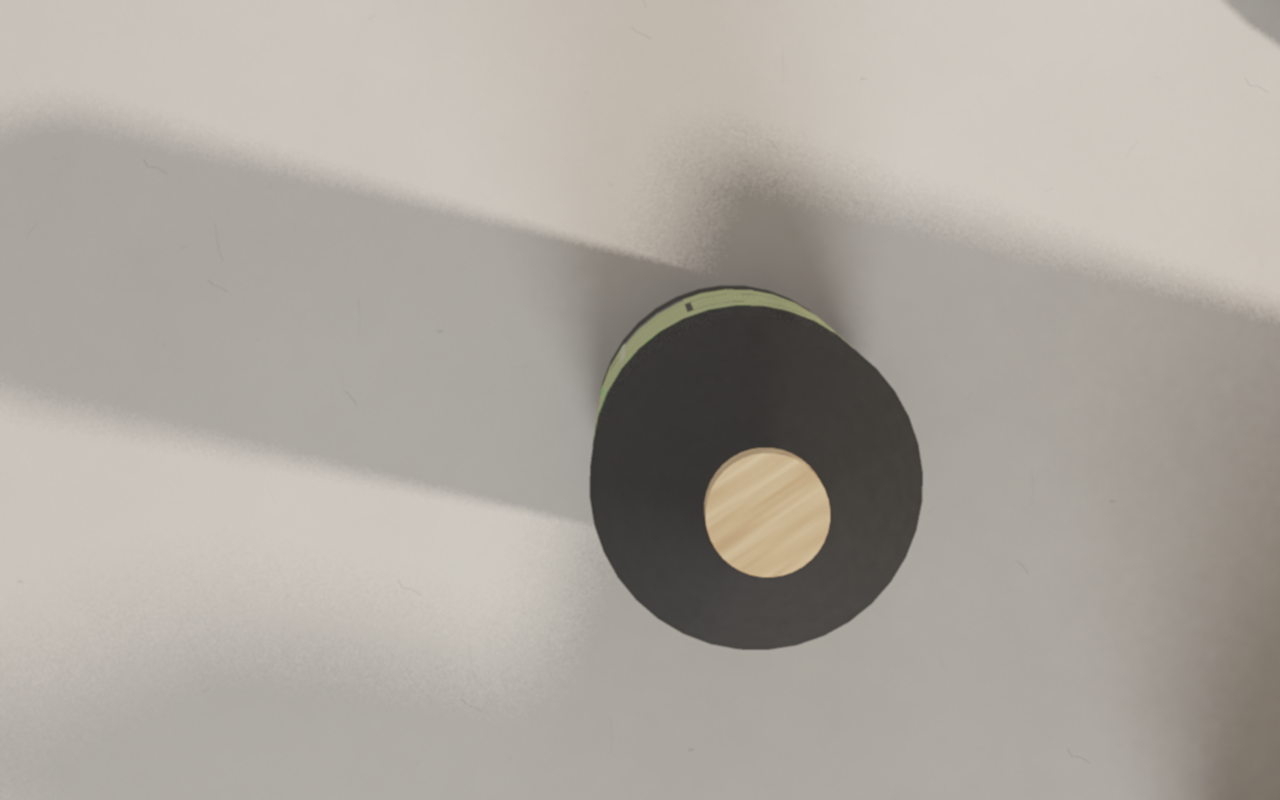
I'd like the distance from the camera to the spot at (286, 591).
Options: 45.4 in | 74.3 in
45.4 in
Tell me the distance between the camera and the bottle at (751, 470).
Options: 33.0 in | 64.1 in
33.0 in
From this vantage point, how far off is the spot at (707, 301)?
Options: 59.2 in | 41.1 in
41.1 in
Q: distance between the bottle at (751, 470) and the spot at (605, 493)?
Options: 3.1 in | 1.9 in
3.1 in
